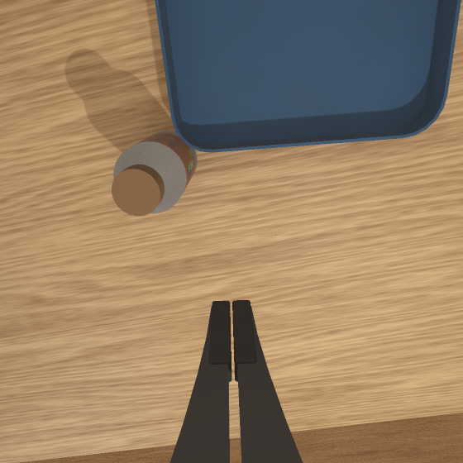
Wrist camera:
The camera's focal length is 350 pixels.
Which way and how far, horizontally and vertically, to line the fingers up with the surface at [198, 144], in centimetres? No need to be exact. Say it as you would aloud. Left: two centimetres and up: two centimetres
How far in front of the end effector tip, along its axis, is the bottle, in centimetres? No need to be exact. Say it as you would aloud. Twelve centimetres
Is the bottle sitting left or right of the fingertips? Left
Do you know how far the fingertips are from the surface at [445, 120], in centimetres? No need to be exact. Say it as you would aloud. Twenty-seven centimetres
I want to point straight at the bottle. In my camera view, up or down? Up
